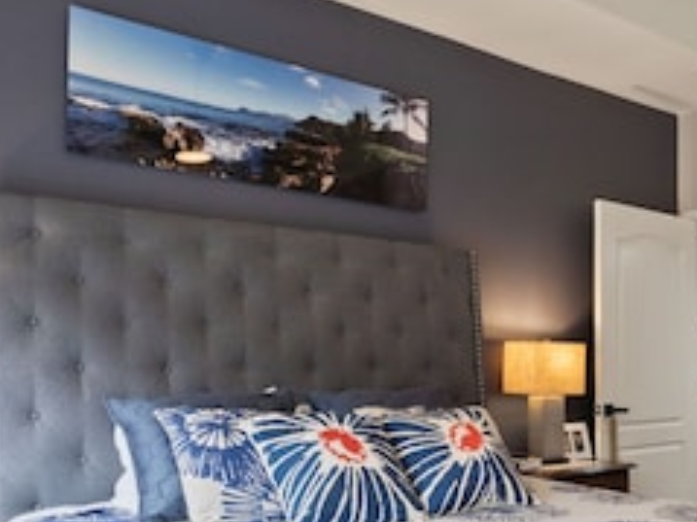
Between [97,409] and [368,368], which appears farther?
[368,368]

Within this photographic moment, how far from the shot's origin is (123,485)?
2797 millimetres

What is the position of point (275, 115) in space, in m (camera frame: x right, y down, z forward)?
(-0.26, -0.57, 3.67)

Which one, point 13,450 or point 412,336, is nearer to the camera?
point 13,450

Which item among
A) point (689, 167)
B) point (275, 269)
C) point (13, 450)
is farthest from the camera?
point (689, 167)

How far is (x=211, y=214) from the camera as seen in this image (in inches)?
139

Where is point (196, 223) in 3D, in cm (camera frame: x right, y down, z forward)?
(-53, -12, 330)

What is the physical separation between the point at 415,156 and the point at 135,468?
6.56ft

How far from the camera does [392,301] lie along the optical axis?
3682 millimetres

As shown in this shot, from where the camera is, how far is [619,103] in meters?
4.87

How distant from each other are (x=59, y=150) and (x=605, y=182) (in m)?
2.82

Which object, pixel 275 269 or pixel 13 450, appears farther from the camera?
pixel 275 269

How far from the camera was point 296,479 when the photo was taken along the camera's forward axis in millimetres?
2392

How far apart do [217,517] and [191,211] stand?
4.68ft

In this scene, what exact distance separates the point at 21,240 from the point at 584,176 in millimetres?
2874

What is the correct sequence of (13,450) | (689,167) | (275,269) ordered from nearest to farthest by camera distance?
(13,450) → (275,269) → (689,167)

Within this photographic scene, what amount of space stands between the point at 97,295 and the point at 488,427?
140cm

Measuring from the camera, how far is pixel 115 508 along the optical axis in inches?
108

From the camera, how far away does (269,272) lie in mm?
3396

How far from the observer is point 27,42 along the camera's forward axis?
3245 mm

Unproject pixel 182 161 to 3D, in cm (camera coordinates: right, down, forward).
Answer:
(-60, -35, 347)

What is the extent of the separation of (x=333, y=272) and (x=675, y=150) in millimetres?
2636

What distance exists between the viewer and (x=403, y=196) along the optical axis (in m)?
3.98
